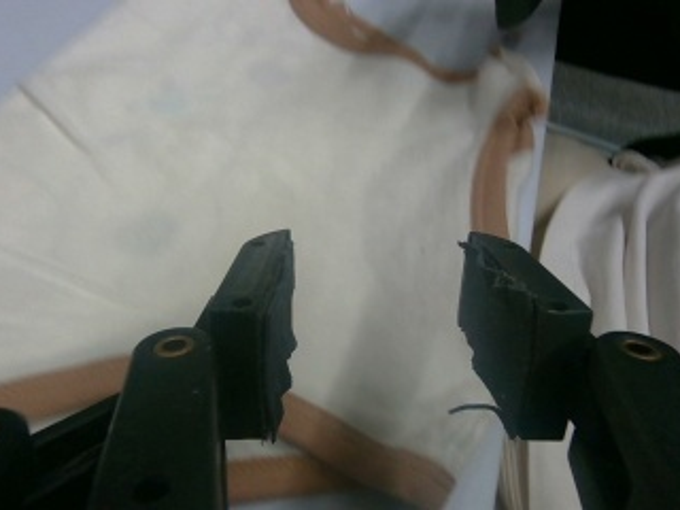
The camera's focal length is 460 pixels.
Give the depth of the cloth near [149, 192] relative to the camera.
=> 179 millimetres
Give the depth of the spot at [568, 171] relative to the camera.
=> 302 millimetres
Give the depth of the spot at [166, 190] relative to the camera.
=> 181 millimetres
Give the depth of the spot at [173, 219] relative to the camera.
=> 173 millimetres
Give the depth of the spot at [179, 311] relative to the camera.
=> 151 millimetres
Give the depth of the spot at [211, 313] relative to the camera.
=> 74 millimetres
